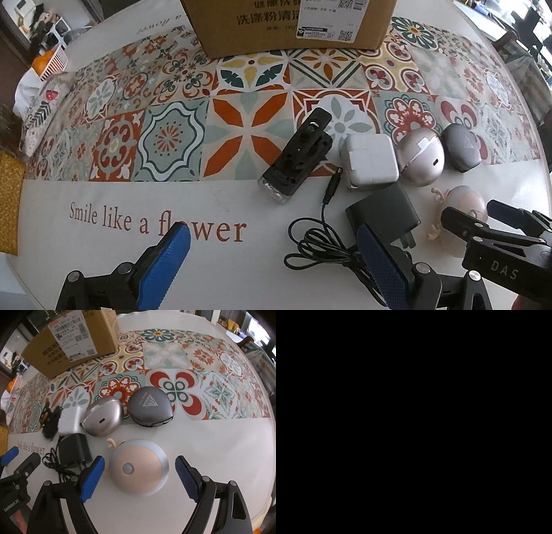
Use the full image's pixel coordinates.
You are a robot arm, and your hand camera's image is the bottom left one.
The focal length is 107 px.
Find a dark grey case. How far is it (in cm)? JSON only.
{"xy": [150, 408], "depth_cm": 12.3}
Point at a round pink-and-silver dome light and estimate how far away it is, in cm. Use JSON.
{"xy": [138, 461], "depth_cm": 10.5}
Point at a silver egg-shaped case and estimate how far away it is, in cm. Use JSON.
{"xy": [103, 417], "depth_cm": 12.7}
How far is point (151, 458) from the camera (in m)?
0.11
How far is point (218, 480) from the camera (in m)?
0.11
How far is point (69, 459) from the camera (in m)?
0.12
